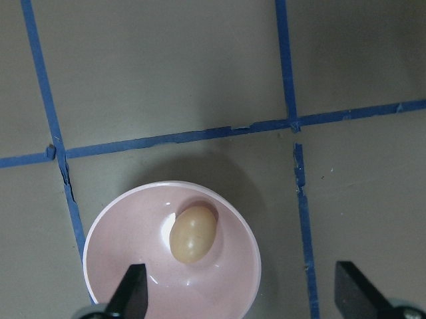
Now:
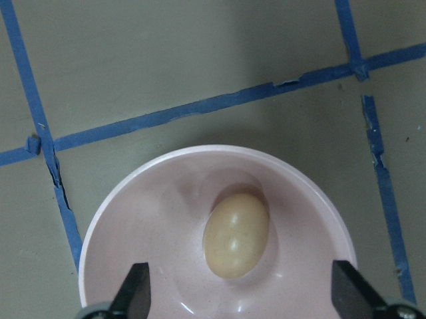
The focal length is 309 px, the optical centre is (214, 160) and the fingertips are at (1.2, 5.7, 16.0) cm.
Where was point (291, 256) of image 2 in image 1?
[230, 251]
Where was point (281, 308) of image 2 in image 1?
[218, 285]
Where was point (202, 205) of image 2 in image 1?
[171, 209]
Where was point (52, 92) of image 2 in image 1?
[67, 115]
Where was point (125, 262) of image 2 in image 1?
[114, 245]
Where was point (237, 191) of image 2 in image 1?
[197, 204]
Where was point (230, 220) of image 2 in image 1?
[189, 226]
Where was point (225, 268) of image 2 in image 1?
[184, 257]
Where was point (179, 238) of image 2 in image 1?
[153, 230]
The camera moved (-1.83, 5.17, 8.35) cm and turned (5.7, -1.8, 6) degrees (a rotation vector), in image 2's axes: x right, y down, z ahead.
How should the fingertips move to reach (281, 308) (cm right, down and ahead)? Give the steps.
In image 1: (218, 285)
Lens distortion: small
Without the rotation = (218, 285) rotated by (-5.7, 1.8, -6) degrees = (243, 321)
Shift in x = 243 - 281 = -38 px
Pixels from centre = 243 - 214 = 29 px
Depth = (focal length * move right - pixels from centre * move ahead) / shift = (309 * (-1.83) - 29 * 8.35) / (-38) = (-565.47 - 242.15) / (-38) = -807.62 / (-38) = 21.3 cm
Right of the camera = (x - centre x) * depth / focal length = (281 - 214) * 21.3 / 309 = 4.6 cm
Down from the camera = (y - centre y) * depth / focal length = (308 - 160) * 21.3 / 309 = 10.2 cm
Offset = (right, down, depth) - fingertips = (4.6, 10.2, 21.3) - (1.2, 5.7, 16.0) = (3.4, 4.5, 5.3) cm
Between the fingers? no
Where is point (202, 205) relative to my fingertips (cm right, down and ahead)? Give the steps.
In image 1: (171, 209)
Lens distortion: small
Without the rotation = (171, 209) rotated by (-5.7, 1.8, -6) degrees = (187, 245)
Shift in y = 245 - 205 = 40 px
Pixels from centre = 245 - 160 = 85 px
Depth = (focal length * move down - pixels from centre * move ahead) / shift = (309 * 5.17 - 85 * 8.35) / 40 = (1597.53 - 709.75) / 40 = 887.78 / 40 = 22.2 cm
Right of the camera = (x - centre x) * depth / focal length = (202 - 214) * 22.2 / 309 = -0.9 cm
Down from the camera = (y - centre y) * depth / focal length = (205 - 160) * 22.2 / 309 = 3.2 cm
Offset = (right, down, depth) - fingertips = (-0.9, 3.2, 22.2) - (1.2, 5.7, 16.0) = (-2.1, -2.5, 6.2) cm
Between the fingers? no
